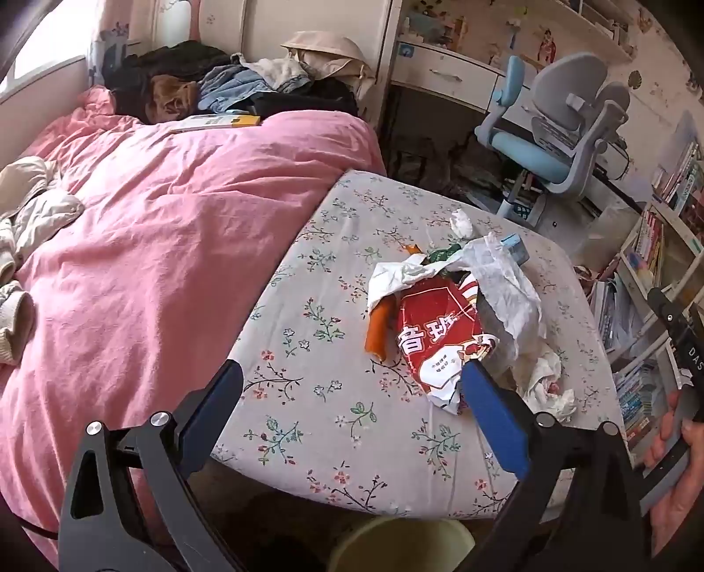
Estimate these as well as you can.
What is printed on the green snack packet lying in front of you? The snack packet in front of me is red rather than green, and it has large white characters printed on it.
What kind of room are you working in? I'm in a bedroom.
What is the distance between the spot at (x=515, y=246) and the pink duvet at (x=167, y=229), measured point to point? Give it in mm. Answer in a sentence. distance from the spot at (x=515, y=246) to the pink duvet at (x=167, y=229) is roughly 418 millimeters
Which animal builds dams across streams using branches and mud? Beavers build dams across streams with branches and mud.
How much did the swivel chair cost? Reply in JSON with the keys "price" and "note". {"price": null, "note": "The photo can't show what the chair cost."}
